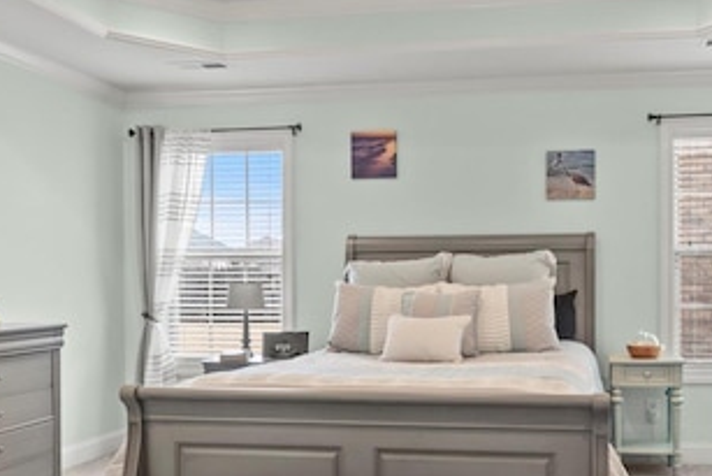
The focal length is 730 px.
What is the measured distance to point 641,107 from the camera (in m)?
4.60

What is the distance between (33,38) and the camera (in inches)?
172

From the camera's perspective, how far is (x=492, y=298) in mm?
3893

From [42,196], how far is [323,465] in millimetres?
3136

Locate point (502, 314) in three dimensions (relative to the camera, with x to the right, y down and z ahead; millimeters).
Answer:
(797, 417, 3841)

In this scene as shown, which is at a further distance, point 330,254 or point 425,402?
point 330,254

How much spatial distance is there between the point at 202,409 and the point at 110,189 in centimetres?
324

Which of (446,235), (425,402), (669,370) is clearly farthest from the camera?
(446,235)

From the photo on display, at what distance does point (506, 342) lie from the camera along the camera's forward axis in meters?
3.79

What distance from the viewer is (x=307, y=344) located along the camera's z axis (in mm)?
4824

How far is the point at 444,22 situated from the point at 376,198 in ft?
4.16

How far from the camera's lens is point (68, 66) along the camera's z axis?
16.1 feet

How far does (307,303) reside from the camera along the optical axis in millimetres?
5112

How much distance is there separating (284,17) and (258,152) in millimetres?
1081

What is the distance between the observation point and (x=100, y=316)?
5.21 m

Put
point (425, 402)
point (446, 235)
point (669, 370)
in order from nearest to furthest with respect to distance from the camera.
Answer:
point (425, 402) < point (669, 370) < point (446, 235)

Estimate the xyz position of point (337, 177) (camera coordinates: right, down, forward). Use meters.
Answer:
(-0.11, -0.40, 5.12)

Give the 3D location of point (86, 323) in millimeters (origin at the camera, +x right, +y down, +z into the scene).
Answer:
(-1759, 591, 5078)

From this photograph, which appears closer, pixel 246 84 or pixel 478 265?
pixel 478 265

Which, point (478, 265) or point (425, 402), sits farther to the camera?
point (478, 265)

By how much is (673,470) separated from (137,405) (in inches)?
123

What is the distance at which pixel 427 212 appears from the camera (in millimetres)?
4923

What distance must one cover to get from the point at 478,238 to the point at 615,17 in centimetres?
157
